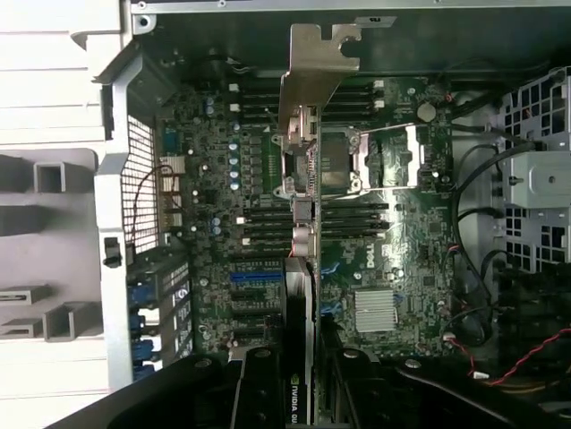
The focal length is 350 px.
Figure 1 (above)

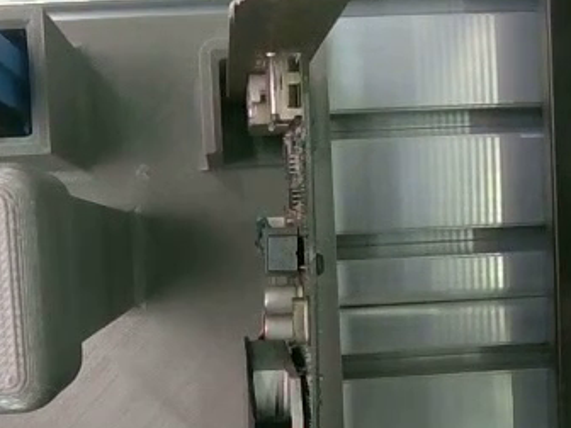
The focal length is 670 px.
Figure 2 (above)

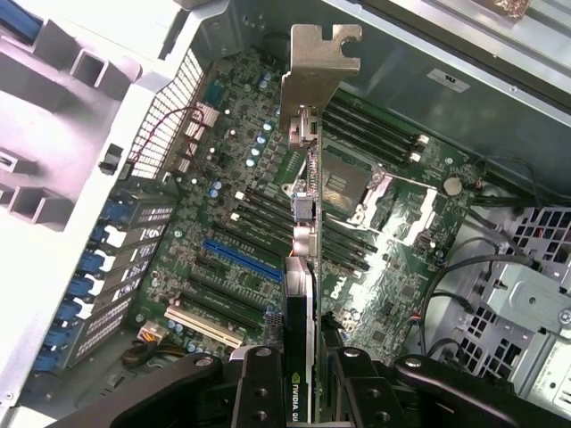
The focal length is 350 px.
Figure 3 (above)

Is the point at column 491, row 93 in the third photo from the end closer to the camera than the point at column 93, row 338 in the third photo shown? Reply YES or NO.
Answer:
NO.
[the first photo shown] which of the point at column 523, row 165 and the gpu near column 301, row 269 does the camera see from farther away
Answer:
point at column 523, row 165
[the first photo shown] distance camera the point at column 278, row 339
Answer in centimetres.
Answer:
12.4
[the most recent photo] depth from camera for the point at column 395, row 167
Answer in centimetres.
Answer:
37.3
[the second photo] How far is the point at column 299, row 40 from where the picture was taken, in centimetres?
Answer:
12.1
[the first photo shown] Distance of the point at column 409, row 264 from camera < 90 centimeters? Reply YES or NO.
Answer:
YES.
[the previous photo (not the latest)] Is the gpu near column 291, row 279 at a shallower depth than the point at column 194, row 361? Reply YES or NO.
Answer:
YES.
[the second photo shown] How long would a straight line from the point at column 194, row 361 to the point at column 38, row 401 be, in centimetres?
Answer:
14.1
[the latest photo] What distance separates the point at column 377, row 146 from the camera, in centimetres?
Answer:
37.3
